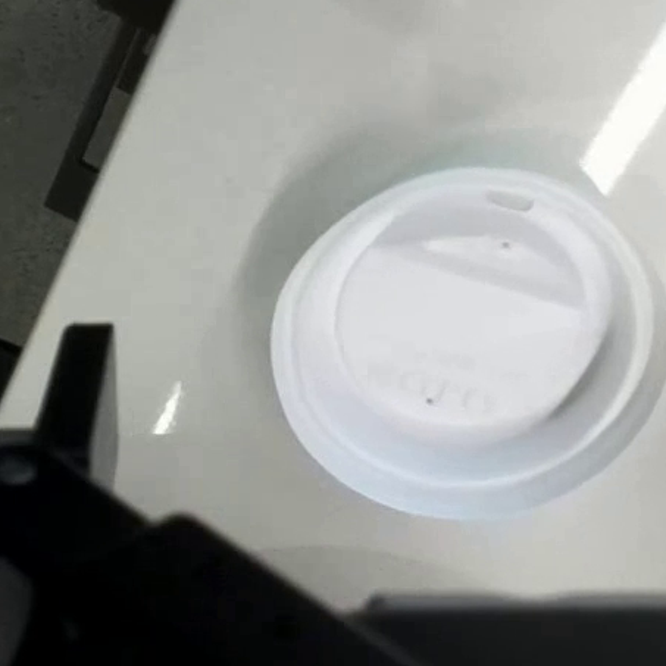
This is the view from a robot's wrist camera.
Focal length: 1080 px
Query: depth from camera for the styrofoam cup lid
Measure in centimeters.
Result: 27
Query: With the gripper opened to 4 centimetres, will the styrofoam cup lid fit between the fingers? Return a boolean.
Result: False
